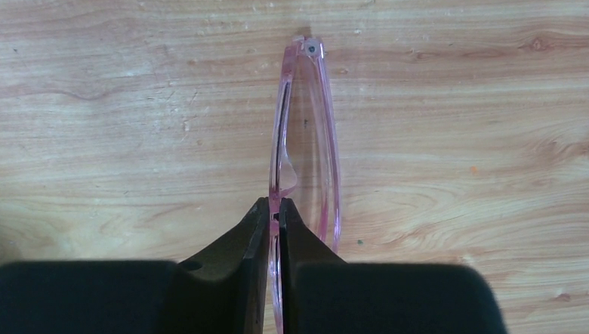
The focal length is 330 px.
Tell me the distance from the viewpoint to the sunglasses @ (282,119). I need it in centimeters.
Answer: About 15.2 cm from the camera.
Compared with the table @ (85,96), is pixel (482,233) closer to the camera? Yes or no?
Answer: no
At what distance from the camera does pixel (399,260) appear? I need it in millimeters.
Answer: It's about 201 mm away.
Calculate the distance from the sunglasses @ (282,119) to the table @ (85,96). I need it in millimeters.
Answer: About 88 mm apart.
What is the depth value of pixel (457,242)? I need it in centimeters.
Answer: About 19.9 cm.
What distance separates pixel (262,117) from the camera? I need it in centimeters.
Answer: Depth: 15.2 cm.
